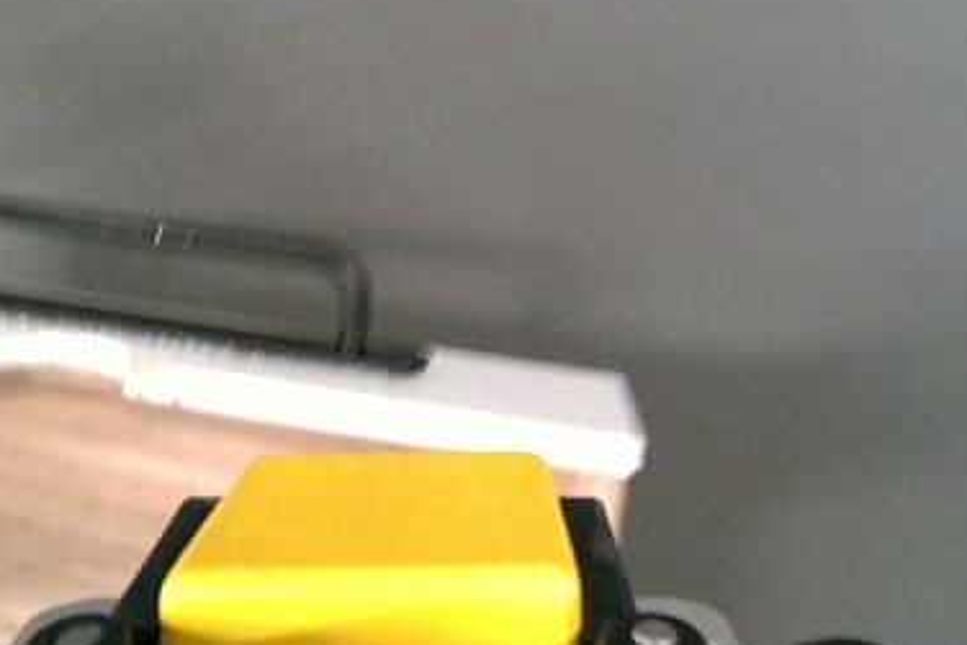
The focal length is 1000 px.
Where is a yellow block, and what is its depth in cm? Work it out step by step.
Position in the image: (369, 612)
Edges: (163, 638), (574, 638)
Size in pixels = 574 − 163 = 411 px
Actual size ≈ 5.0 cm
Distance = focal length × actual size ÷ size in pixels = 1000 × 5.0 ÷ 411 = 12.2 cm
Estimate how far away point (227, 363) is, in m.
0.279
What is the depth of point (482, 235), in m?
0.434
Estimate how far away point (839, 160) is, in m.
0.418
